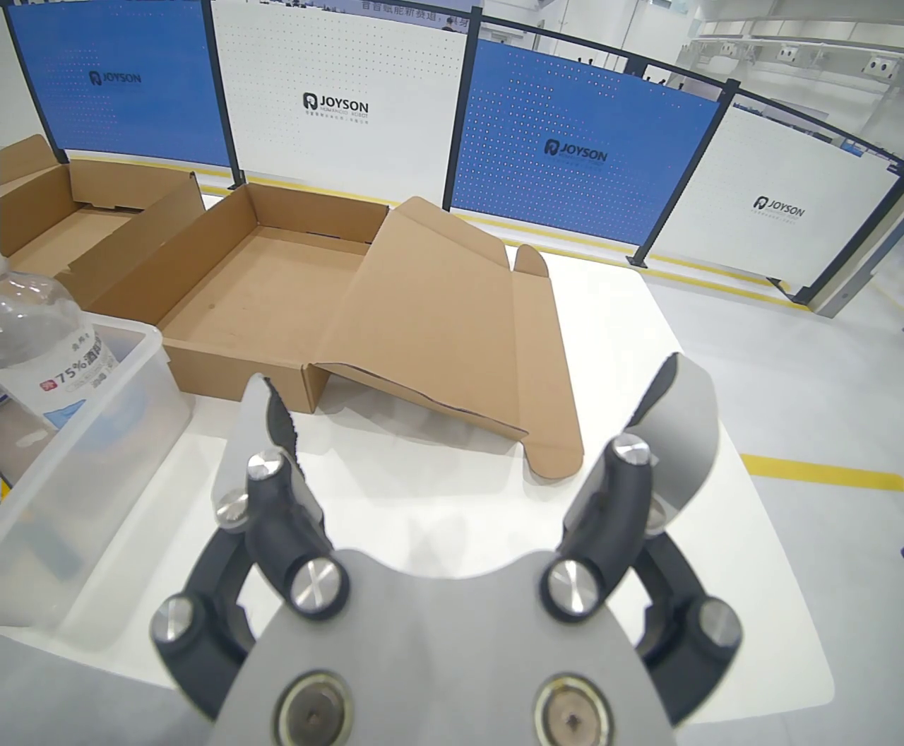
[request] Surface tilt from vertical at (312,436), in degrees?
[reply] 90
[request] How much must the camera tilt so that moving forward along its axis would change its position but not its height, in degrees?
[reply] 48
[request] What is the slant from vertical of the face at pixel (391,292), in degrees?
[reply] 79
